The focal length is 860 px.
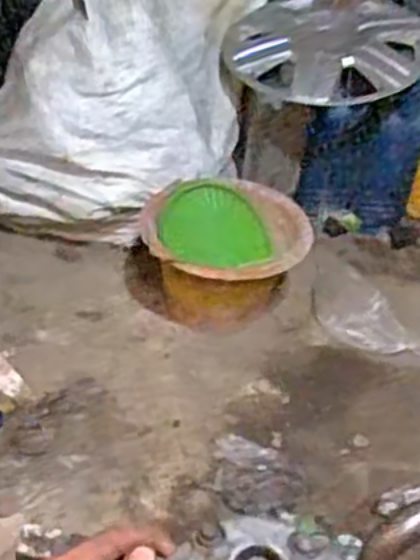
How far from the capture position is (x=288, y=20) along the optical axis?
1.550 meters

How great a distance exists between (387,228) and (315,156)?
0.180m

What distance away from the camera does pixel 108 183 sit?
4.525ft

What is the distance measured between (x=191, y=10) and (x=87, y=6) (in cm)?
18.4

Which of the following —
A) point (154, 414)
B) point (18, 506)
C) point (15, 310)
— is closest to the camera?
point (18, 506)

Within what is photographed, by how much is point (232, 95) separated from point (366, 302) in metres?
0.430

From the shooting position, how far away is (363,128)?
1.476m

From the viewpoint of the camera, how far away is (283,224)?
1.342 metres

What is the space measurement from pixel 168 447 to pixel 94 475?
0.120 m

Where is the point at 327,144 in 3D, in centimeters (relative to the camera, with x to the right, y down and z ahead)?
(19.7, -22.7, 149.8)

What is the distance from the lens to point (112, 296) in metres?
1.303

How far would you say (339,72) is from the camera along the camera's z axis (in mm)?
1442

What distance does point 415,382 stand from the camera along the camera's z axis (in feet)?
4.203

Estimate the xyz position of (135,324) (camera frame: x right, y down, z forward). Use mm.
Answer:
(-110, 66, 1259)

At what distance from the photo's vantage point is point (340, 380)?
126.2cm

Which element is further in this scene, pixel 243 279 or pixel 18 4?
pixel 18 4

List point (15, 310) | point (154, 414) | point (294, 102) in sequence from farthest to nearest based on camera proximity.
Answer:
point (294, 102), point (15, 310), point (154, 414)

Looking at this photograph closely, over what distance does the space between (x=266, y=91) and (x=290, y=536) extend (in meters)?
1.104

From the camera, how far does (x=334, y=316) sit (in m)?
1.414

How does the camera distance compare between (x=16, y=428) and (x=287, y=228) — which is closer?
(x=16, y=428)

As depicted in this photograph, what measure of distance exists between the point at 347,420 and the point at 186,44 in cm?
65.1

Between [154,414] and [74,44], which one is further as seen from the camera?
[74,44]

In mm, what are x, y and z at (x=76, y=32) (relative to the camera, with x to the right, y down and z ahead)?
(-201, -368, 1309)
